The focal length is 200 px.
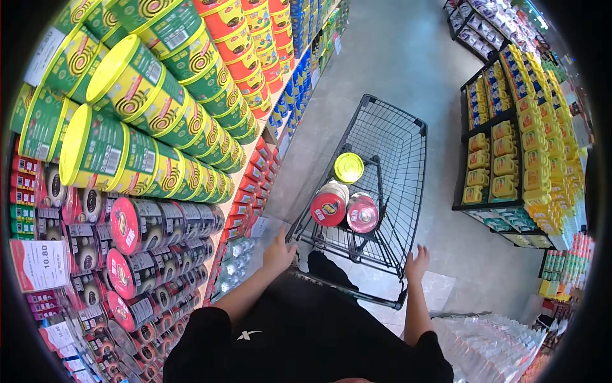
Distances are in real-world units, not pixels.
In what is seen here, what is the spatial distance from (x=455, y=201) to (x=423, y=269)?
133.5 cm

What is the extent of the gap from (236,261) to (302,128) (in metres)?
1.105

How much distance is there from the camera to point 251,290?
16.90 inches

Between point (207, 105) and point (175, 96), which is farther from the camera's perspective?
point (207, 105)

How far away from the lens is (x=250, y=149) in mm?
817

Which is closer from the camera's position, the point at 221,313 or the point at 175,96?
the point at 175,96

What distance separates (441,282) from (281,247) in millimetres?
1636

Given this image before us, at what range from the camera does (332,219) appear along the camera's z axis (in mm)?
754

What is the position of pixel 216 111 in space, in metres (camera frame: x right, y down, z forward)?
(-0.254, -0.244, 0.517)

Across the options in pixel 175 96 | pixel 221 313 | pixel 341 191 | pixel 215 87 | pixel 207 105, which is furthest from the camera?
pixel 341 191

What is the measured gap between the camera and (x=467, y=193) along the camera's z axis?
1201mm

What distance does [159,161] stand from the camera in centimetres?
34.2

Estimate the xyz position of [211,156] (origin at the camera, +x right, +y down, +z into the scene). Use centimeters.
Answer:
(-28.2, -11.1, 56.9)

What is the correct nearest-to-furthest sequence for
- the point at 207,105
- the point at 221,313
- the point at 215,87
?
1. the point at 221,313
2. the point at 215,87
3. the point at 207,105

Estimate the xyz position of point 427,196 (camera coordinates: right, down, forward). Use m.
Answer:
(1.134, 0.042, 1.486)

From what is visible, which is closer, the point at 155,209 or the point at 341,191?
the point at 155,209

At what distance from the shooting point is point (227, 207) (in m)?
0.797

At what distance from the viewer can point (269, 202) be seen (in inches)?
59.41

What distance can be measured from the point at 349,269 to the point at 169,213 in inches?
51.94

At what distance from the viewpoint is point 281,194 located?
1.529m

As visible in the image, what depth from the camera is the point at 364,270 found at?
1.385 meters

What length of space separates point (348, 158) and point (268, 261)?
23.46 inches

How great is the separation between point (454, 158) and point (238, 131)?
184.0cm
